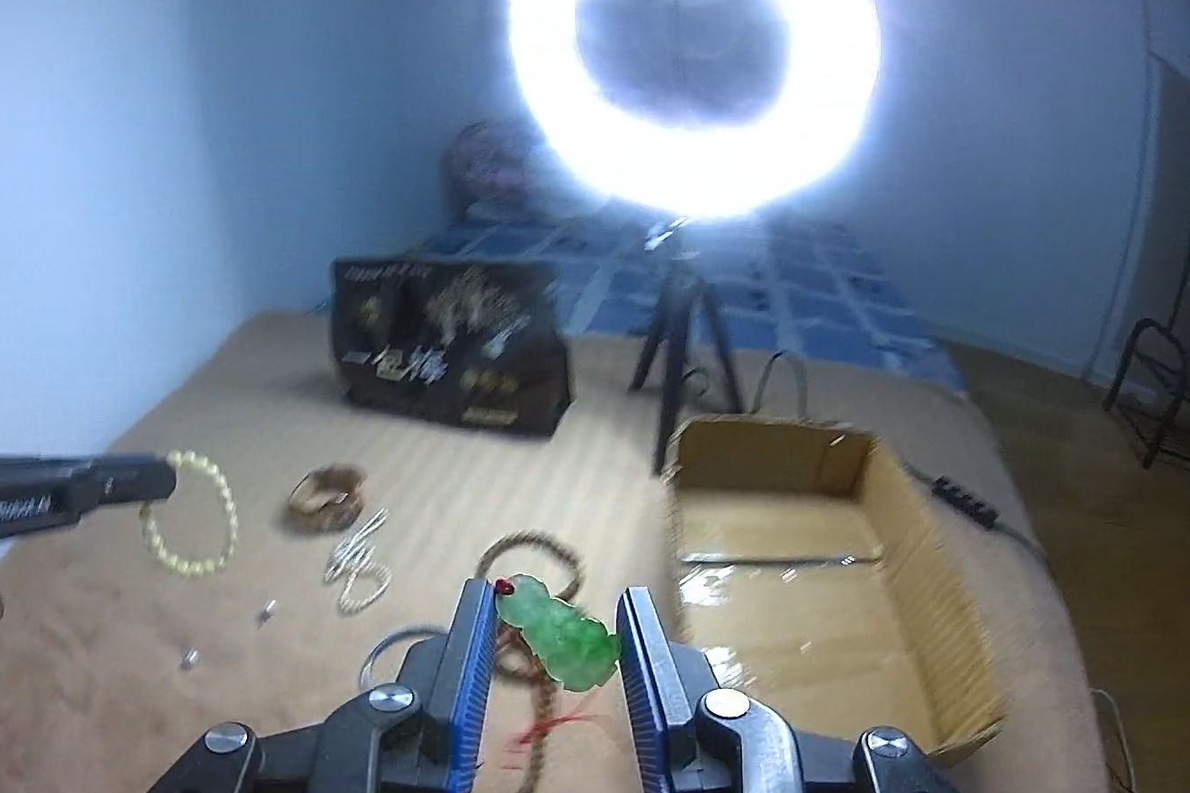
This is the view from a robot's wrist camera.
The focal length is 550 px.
Query: As the image shows it, is the cardboard box near (823, 599) left or right of the green jade pendant near (571, 644)?
Result: Right.
Query: In the frame, which way do you look from the green jade pendant near (571, 644) to find the black tripod near (685, 286): down or up?
Result: Up.
Query: Ignoring left and right, is the black tripod near (685, 286) up or down from the cardboard box near (823, 599) in the picture?
Result: Up.
Query: So to get the cardboard box near (823, 599) to the green jade pendant near (571, 644), are we moving it closer to the camera or farther from the camera?
Result: Closer.
